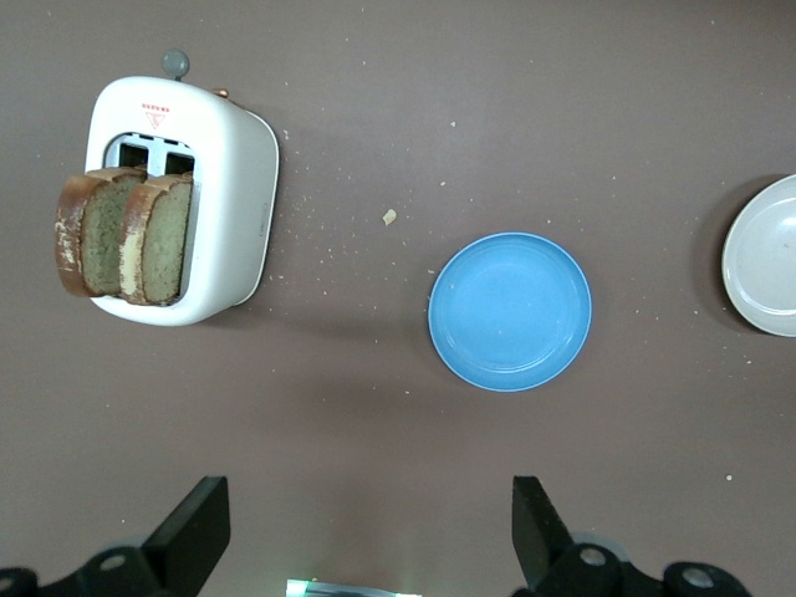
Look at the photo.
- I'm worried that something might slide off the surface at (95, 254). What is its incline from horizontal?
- 88°
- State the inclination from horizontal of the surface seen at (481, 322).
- 2°
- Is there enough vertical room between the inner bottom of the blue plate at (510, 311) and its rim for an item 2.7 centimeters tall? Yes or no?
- No
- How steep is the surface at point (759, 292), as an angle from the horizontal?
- 3°
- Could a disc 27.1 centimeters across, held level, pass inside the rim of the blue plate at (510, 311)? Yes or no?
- No
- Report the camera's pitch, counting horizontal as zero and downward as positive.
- 80°
